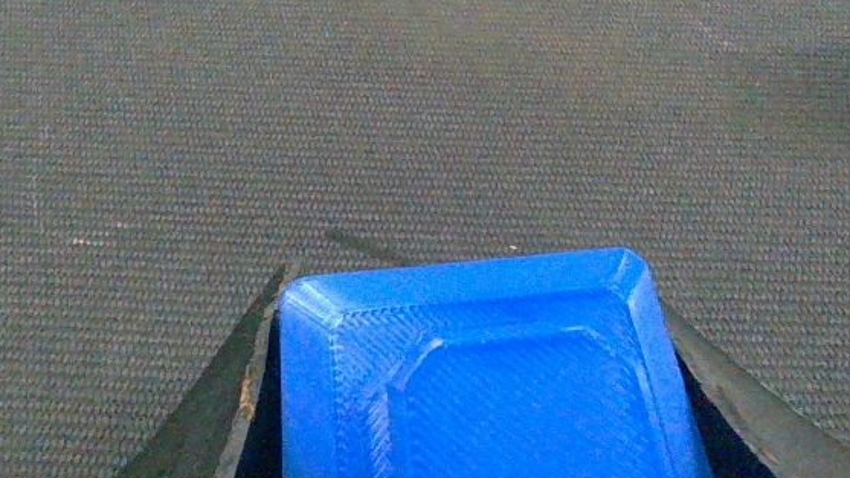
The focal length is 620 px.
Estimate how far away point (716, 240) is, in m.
0.149
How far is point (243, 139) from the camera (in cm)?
16.2
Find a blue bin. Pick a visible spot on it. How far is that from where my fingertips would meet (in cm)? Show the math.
Where the fingertips would meet: pixel (446, 289), depth ≈ 10.0 cm
Blue bin: pixel (507, 379), depth ≈ 6.8 cm
Ahead = object depth − fingertip depth = 6.8 − 10.0 = -3.2 cm
Right of the fingertips ≈ 0.4 cm
Down from the fingertips ≈ 0.3 cm
Total distance = √(ahead² + right² + down²) = √((-3.2)² + 0.4² + 0.3²) = 3.2 cm
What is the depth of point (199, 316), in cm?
13.9
